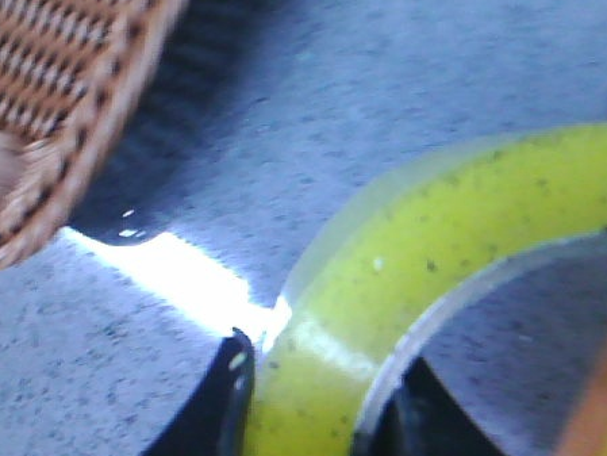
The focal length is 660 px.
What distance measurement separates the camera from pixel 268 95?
0.855 feet

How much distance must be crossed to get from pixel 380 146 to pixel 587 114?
0.078 meters

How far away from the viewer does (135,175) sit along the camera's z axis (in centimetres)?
26.5

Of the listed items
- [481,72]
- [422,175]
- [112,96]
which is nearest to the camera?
[422,175]

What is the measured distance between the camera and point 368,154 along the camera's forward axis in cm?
25.7

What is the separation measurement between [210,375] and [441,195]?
0.146 feet

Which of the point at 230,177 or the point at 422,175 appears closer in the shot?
the point at 422,175

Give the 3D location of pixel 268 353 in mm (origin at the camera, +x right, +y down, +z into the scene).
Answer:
(-4, 16, 83)

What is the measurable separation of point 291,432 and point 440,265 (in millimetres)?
28

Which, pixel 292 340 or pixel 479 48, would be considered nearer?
pixel 292 340

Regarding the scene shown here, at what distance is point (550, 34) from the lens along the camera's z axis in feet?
0.825

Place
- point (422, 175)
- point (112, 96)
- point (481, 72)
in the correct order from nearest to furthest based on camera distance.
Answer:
point (422, 175), point (112, 96), point (481, 72)

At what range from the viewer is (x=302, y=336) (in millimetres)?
82

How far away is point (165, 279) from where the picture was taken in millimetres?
265

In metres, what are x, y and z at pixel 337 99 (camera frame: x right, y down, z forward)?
(0.013, -0.051, 0.258)

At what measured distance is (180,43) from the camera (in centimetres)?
26.3

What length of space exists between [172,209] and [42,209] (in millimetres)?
70

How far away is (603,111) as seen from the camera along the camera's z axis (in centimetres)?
24.9

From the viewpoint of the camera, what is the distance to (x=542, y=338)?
0.250 meters

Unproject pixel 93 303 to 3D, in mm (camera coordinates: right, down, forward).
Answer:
(-84, 30, 268)

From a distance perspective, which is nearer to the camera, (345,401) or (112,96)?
(345,401)

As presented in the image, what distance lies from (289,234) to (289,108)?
0.163 ft

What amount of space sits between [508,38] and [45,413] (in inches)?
9.25
